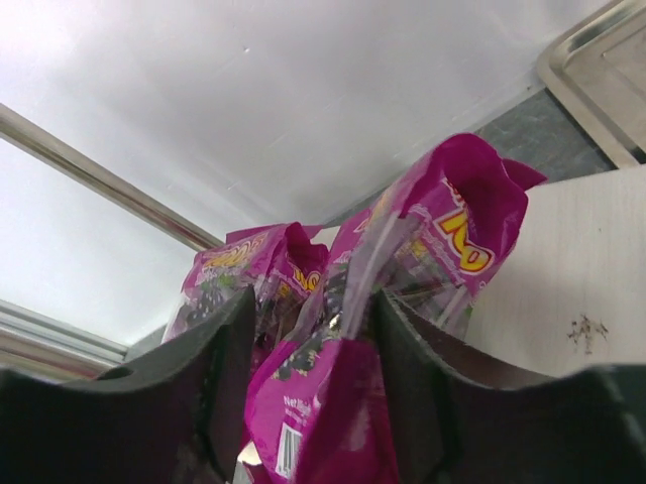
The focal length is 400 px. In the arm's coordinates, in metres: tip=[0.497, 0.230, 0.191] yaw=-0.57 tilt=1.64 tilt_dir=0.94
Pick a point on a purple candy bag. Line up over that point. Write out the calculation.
Purple candy bag: at (444, 227)
Where the gripper would land: (456, 393)
Error right in the image ≈ 0.049 m, ignoring height (the point only appears left of the landing spot because of the viewpoint)
Error up in the image ≈ 0.018 m
Image right, in the arm's axes = (cos(yaw), sin(yaw)) = (cos(-0.57), sin(-0.57)) = (0.842, -0.540)
Image up, in the arm's axes = (-sin(yaw), cos(yaw)) = (0.540, 0.842)
Move = error right · image right + error up · image up = 0.049 · (0.842, -0.540) + 0.018 · (0.540, 0.842) = (0.051, -0.011) m
Target = tip + move = (0.497, 0.230) + (0.051, -0.011) = (0.548, 0.219) m
Distance to move = √(0.051² + (-0.011)²) = 0.052 m
Already lined up (within 0.02 m)? 0.052 ≥ 0.02, so no
